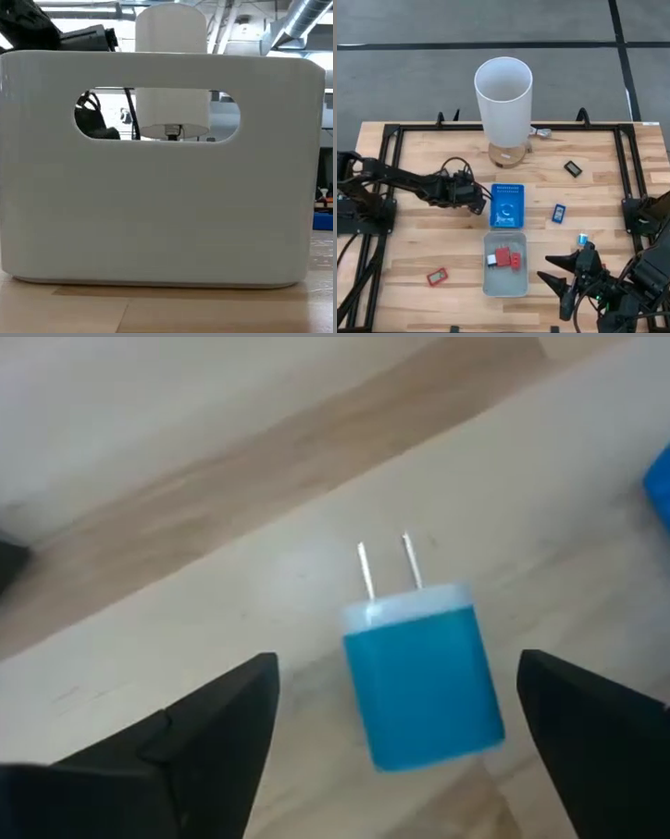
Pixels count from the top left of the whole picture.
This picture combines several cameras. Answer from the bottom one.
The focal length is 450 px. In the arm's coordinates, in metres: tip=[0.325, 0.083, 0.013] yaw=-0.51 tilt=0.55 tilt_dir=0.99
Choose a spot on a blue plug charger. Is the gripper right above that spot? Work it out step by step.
Blue plug charger: pixel (423, 678)
Spot straight below the gripper: (405, 671)
Gap right in the image ≈ 0.002 m
Gap up in the image ≈ -0.002 m
Image right, in the arm's axes = (cos(yaw), sin(yaw)) = (cos(-0.51), sin(-0.51)) = (0.873, -0.488)
Image up, in the arm's axes = (-sin(yaw), cos(yaw)) = (0.488, 0.873)
Move = gap right × image right + gap up × image up = 0.002 × (0.873, -0.488) + (-0.002) × (0.488, 0.873) = (0.001, -0.003) m
Target = tip + move = (0.325, 0.083) + (0.001, -0.003) = (0.326, 0.080) m
Distance to move = √(0.001² + (-0.003)²) = 0.003 m
Lined up (within 0.02 m)? 0.003 < 0.02, so yes
